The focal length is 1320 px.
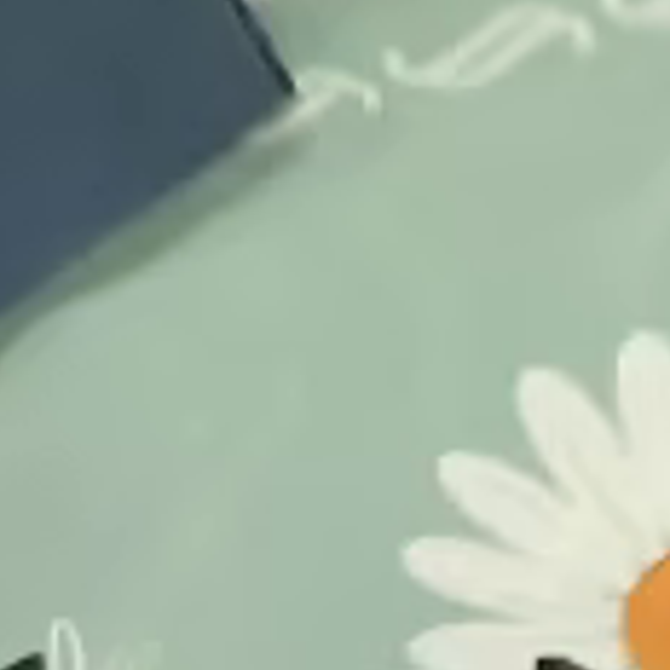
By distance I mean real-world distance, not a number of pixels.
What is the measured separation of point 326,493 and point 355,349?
32mm

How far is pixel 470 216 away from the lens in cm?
24.8

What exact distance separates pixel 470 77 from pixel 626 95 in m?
0.03

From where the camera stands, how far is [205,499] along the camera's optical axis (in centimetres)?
27.9

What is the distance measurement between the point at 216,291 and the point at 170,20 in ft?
0.17

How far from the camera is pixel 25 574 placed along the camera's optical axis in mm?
295

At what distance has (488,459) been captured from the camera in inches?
10.40

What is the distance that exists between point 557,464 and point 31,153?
120 millimetres

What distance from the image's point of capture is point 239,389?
0.27 m

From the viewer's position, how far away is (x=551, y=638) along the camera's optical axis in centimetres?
27.4

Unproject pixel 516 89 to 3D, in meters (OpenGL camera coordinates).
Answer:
(0.032, 0.043, -0.239)

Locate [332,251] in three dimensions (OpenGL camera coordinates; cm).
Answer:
(-0.1, 1.6, -25.6)

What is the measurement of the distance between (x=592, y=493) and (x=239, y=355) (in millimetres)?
75

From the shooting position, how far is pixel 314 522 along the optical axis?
275 millimetres

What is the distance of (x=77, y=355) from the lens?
0.28 m

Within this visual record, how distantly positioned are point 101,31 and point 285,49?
0.04 meters

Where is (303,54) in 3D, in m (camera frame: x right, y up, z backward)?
(-0.006, 0.051, -0.245)

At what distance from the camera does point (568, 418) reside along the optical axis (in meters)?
0.26
